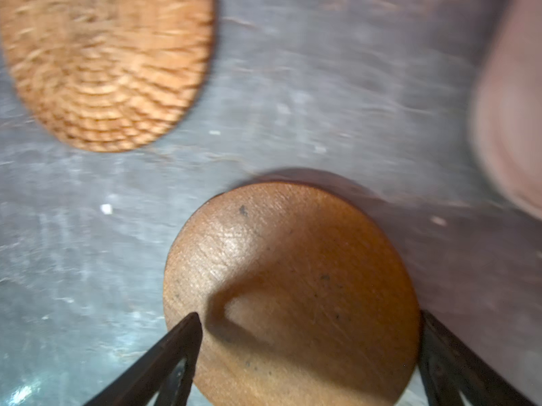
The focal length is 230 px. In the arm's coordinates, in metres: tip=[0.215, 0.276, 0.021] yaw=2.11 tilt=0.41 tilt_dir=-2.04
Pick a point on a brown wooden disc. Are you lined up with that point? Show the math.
Brown wooden disc: at (286, 269)
Spot straight below the gripper: (300, 327)
Gap right in the picture: about -0.005 m
Gap up in the picture: about 0.024 m
Picture right, in the arm's axes = (cos(yaw), sin(yaw)) = (cos(2.11), sin(2.11)) = (-0.513, 0.858)
Picture up, in the arm's axes = (-sin(yaw), cos(yaw)) = (-0.858, -0.513)
Move = gap right * picture right + gap up * picture up = -0.005 * (-0.513, 0.858) + 0.024 * (-0.858, -0.513) = (-0.018, -0.017) m
New position = tip + move = (0.215, 0.276) + (-0.018, -0.017) = (0.197, 0.259) m
Distance to move = sqrt((-0.018)^2 + (-0.017)^2) = 0.025 m
Lined up (within 0.02 m)? 0.025 >= 0.02, so no
